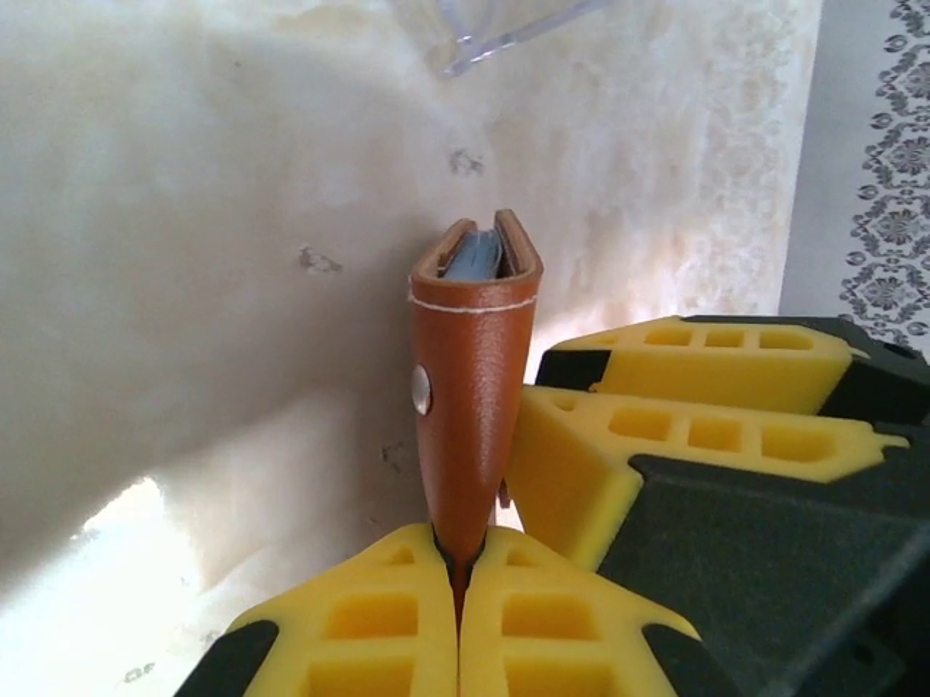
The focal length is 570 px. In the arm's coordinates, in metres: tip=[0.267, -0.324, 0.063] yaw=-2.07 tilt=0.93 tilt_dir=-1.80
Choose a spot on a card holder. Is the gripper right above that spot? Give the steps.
Card holder: at (474, 362)
Spot straight below the gripper: (281, 478)
Offset right in the picture ≈ -0.009 m (as if seen from straight overhead; perspective puts the point's pixel right of the landing spot)
Offset up in the picture ≈ 0.038 m
Picture right, in the arm's axes = (cos(yaw), sin(yaw)) = (cos(-2.07), sin(-2.07)) = (-0.479, -0.878)
Picture up, in the arm's axes = (-sin(yaw), cos(yaw)) = (0.878, -0.479)
Move = offset right * picture right + offset up * picture up = -0.009 * (-0.479, -0.878) + 0.038 * (0.878, -0.479) = (0.038, -0.010) m
Target = tip + move = (0.267, -0.324) + (0.038, -0.010) = (0.305, -0.334) m
Length of the move = sqrt(0.038^2 + (-0.010)^2) = 0.039 m
Lined up (within 0.02 m)? 0.039 >= 0.02, so no
